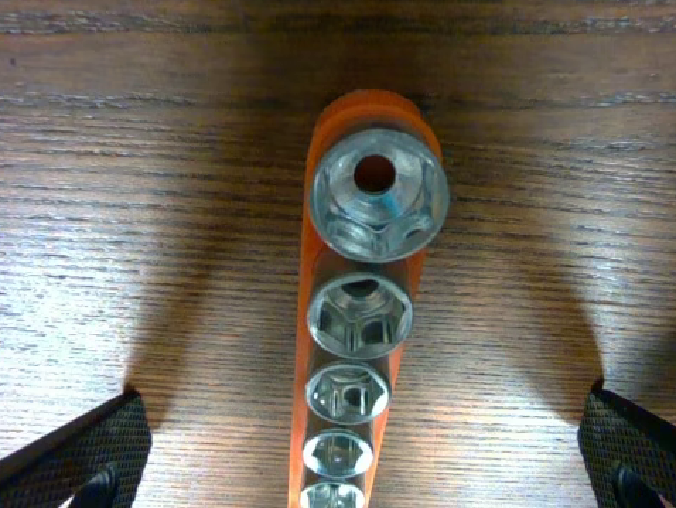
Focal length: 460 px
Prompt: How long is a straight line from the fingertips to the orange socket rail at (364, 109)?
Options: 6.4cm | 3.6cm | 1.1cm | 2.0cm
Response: 6.4cm

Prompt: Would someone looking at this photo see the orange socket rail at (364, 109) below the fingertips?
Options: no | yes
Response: no

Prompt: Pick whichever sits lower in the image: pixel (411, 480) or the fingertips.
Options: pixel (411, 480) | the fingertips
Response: pixel (411, 480)

